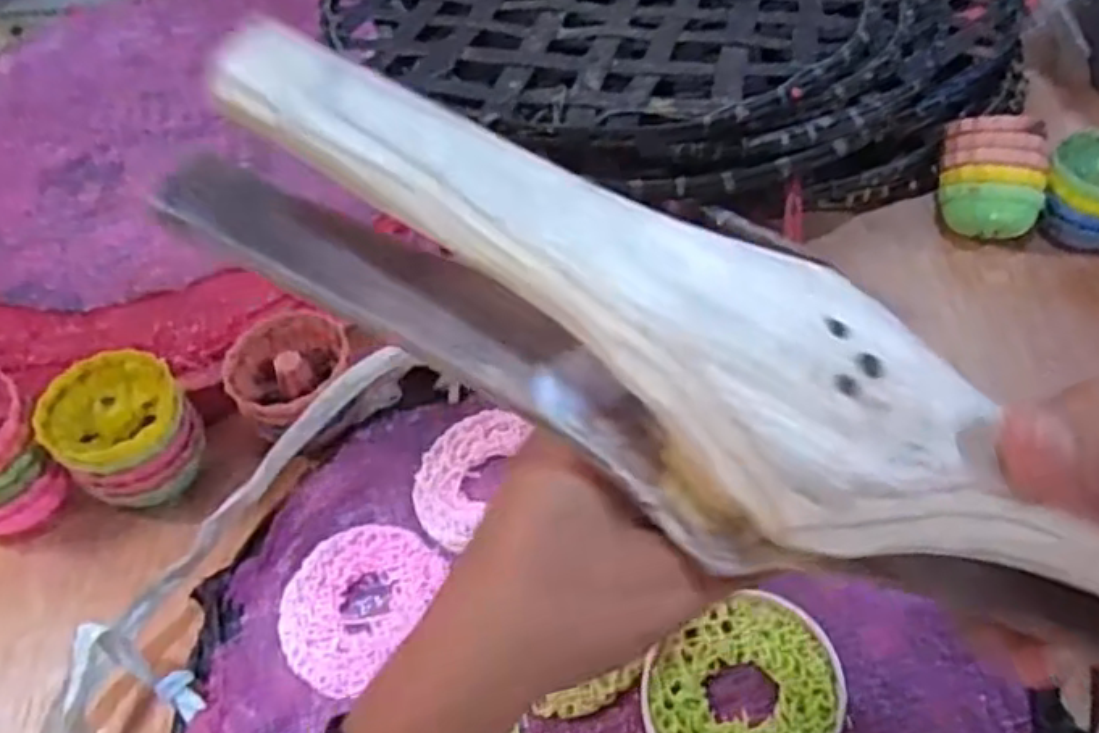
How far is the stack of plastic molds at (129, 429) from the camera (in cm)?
46.5
